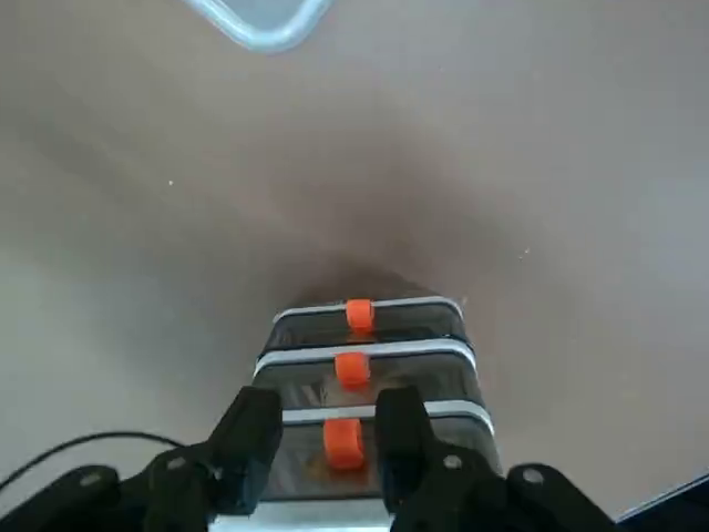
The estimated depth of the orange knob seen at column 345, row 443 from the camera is 17 centimeters.
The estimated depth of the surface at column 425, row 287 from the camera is 29 centimeters.
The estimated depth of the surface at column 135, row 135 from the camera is 25 centimeters.
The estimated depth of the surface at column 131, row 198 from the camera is 27 centimeters.
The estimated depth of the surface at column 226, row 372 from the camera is 33 centimeters.
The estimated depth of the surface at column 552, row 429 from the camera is 34 centimeters.
